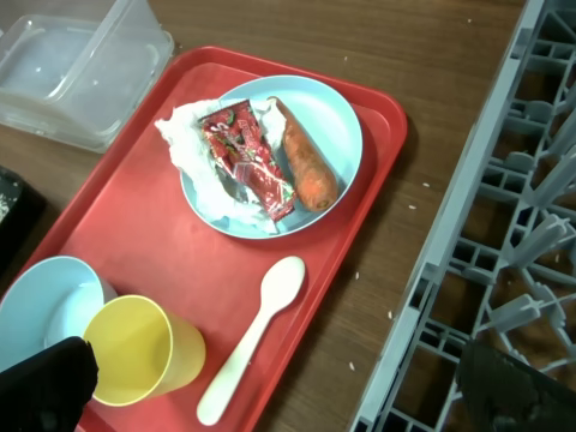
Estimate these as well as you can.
1. For this image, determine the depth of the surface at <294, 370>. (in mm)
321 millimeters
2. From where this photo was taken, how far away is the tissue at pixel <180, 130>? (in mm)
382 millimeters
3. Which one is less deep in the scene, the surface at <144, 113> or the surface at <220, 147>?
The surface at <220, 147>
4. how far away is the red wrapper at pixel <249, 156> from the camera in this shot
(in mm)
374 millimeters
5. Give me the range from the camera to the surface at <412, 186>. (in mm)
358 millimeters
6. what is distance between the tissue at pixel <180, 130> and the red wrapper at pixel <249, 156>
(in mm)
75 millimeters
7. Not the pixel distance, the real one: how far is the surface at <144, 113> from the surface at <268, 354>? (in mm)
314 millimeters
